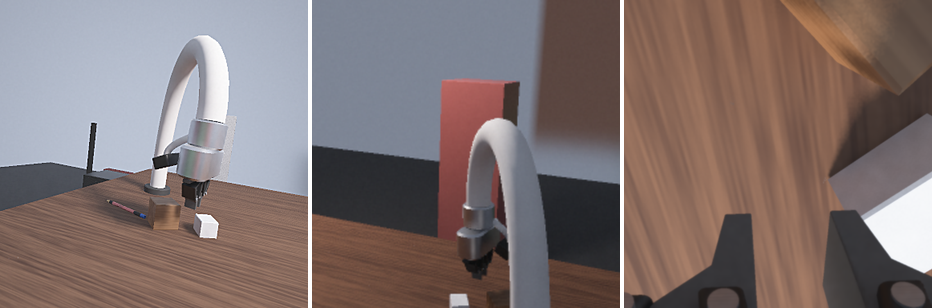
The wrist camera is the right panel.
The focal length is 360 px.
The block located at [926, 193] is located 2.3 inches from the end effector's fingertips.
